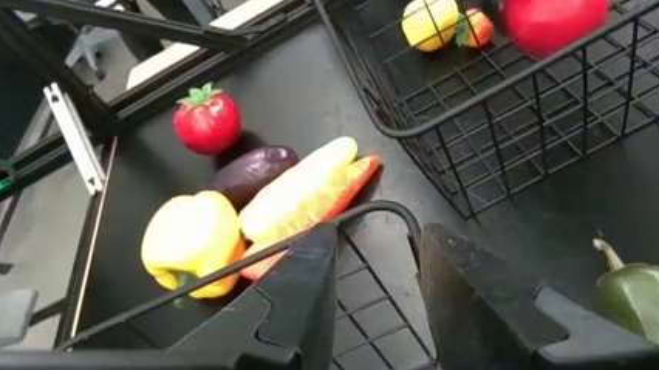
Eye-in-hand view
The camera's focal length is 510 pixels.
Operator: What is the yellow vegetable seen at x=429, y=20's position relative to the fingertips, in the tool frame? Give it in centimeters. A rough figure will do.
Robot: Move the gripper 7 cm to the right, 1 cm up and 39 cm forward.
Operator: How far away does the pepper seen at x=645, y=299 sit from the point where this was shot? Give it in centimeters. A rough figure will do.
Robot: 24 cm, roughly.
Operator: Approach-axis distance from fingertips to the purple eggplant seen at x=260, y=166, please. Give it in centimeters. A rough figure will do.
Robot: 32 cm forward.
Operator: Would you need to slide right to line up with the pepper seen at x=645, y=299?
Robot: yes
Operator: How far do the fingertips need to slide left or right to match up with the purple eggplant seen at x=260, y=166? Give it in centimeters. A rough figure will do.
Robot: Best guess: 8 cm to the left.
Operator: Is the pepper seen at x=645, y=299 higher or lower than the gripper's aim point in the wrist camera, and by what distance? Give it in centimeters. A rough figure will do.
Robot: Should be 9 cm down.
